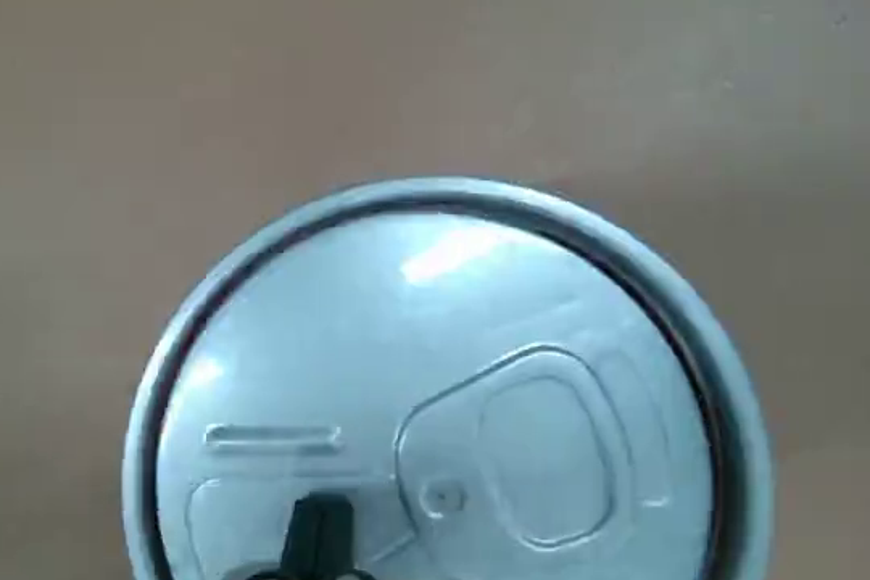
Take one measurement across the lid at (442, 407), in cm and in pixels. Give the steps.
True size ~ 14.4 cm
Edge pixels: (153, 362), (710, 449)
Size in the image = sqrt((710 - 153)**2 + (449 - 362)**2) = 564 px
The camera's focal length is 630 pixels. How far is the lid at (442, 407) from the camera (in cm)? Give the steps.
Depth = focal length * true size / size in the image = 630 * 14.4 / 564 = 16.1 cm
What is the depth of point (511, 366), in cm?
15.3
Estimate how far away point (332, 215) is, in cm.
15.6
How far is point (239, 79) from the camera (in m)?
0.37
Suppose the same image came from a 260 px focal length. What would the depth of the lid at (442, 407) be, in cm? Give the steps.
Depth = focal length * true size / size in the image = 260 * 14.4 / 564 = 6.6 cm
